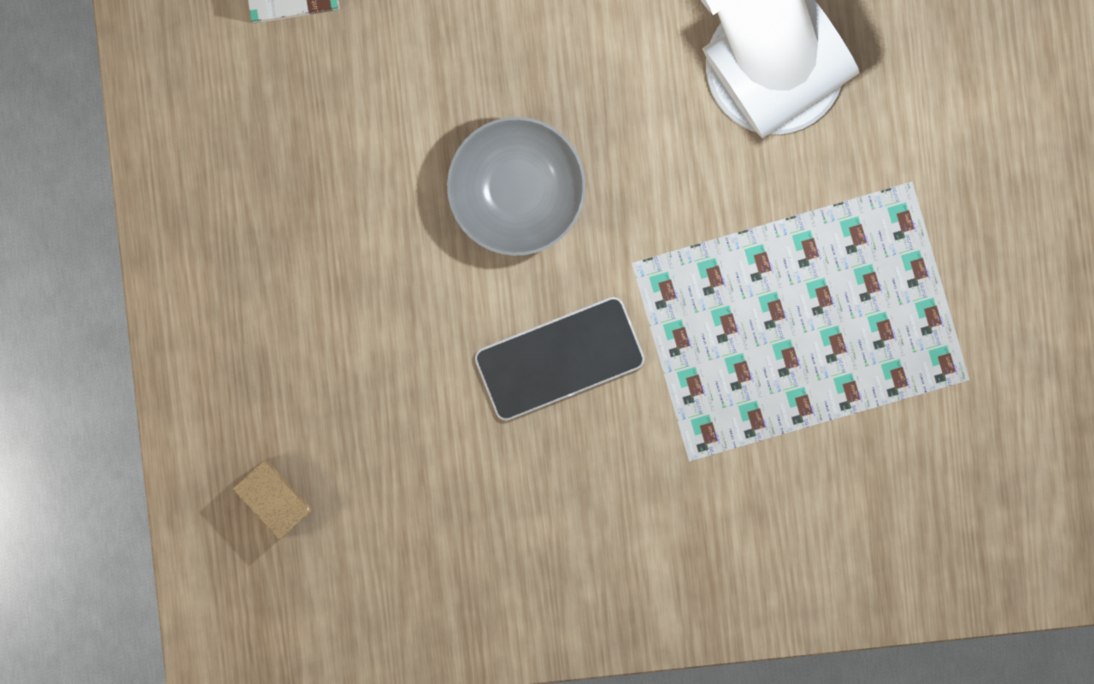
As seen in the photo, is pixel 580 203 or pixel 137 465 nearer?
pixel 580 203

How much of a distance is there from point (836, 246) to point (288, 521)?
622 millimetres

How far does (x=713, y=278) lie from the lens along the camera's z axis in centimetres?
449.9

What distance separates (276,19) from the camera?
448.0 centimetres

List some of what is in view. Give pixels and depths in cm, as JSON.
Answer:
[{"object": "bowl", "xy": [516, 185], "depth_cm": 449.4}, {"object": "box", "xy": [273, 499], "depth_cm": 446.9}]

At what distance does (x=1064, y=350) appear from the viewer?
4500 millimetres

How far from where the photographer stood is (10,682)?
544.2 cm

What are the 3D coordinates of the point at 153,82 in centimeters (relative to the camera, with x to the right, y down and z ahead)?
(-40.0, -26.4, 449.6)

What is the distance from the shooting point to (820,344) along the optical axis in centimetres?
450.0

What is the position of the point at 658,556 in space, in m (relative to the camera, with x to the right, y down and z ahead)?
(0.114, 0.218, 4.505)

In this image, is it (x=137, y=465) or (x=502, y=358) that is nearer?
(x=502, y=358)

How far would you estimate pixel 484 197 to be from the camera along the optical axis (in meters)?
4.49

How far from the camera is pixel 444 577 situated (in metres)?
4.51

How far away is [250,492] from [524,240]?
0.38 metres

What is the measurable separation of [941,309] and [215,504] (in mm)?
764

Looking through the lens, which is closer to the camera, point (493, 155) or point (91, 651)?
point (493, 155)

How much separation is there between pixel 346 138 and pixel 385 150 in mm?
41

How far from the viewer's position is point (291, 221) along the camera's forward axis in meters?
4.50
